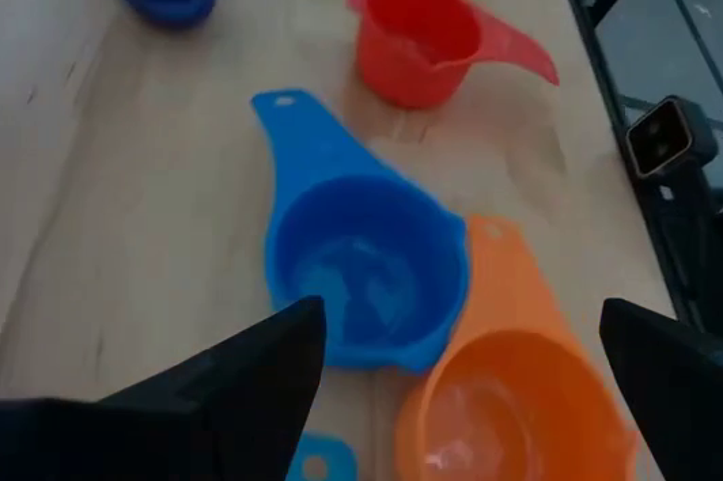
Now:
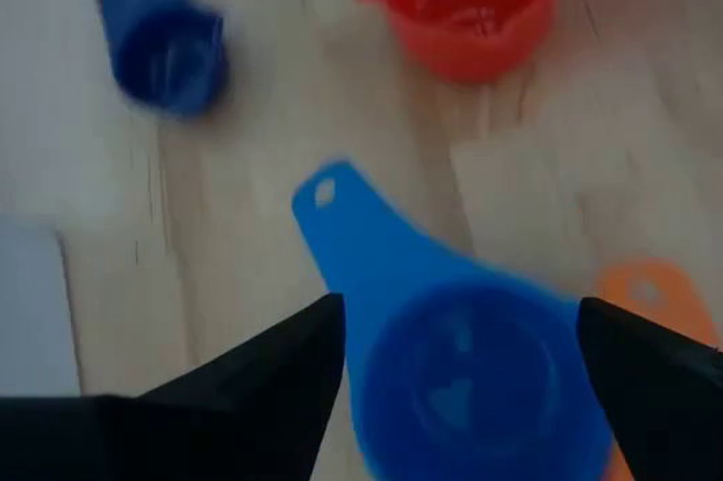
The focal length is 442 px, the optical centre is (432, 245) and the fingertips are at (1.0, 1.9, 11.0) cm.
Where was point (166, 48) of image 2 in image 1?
out of view
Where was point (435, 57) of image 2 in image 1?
[382, 71]
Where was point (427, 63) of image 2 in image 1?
[367, 80]
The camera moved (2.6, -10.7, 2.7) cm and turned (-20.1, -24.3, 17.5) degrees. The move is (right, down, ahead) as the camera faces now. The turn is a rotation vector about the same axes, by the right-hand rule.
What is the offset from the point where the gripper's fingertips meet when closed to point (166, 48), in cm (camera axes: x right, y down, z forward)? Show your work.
Match in image 1: out of view, so can't triangulate
Estimated depth ≈ 20.4 cm
Right of the camera ≈ -12.5 cm
Down from the camera ≈ -9.2 cm
Offset = (right, down, depth) - fingertips = (-12.5, -9.2, 20.4) - (1.0, 1.9, 11.0) = (-13.5, -11.1, 9.4) cm
Between the fingers? no
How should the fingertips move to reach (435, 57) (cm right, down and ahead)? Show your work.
Match in image 1: (382, 71)
Lens distortion: small
Without the rotation = (382, 71) rotated by (20.1, 24.3, -17.5) degrees = (491, -152)
Parallax in y = -152 - 57 = -209 px
Pixels from centre = -152 - 245 = -397 px
Depth = (focal length * move down - pixels from centre * move ahead) / parallax = (442 * (-10.7) - (-397) * 2.7) / (-209) = (-4729.4 - (-1071.9)) / (-209) = -3657.5 / (-209) = 17.5 cm
Right of the camera = (x - centre x) * depth / focal length = (435 - 432) * 17.5 / 442 = 0.1 cm
Down from the camera = (y - centre y) * depth / focal length = (57 - 245) * 17.5 / 442 = -7.4 cm
Offset = (right, down, depth) - fingertips = (0.1, -7.4, 17.5) - (1.0, 1.9, 11.0) = (-0.9, -9.3, 6.5) cm
Between the fingers? no
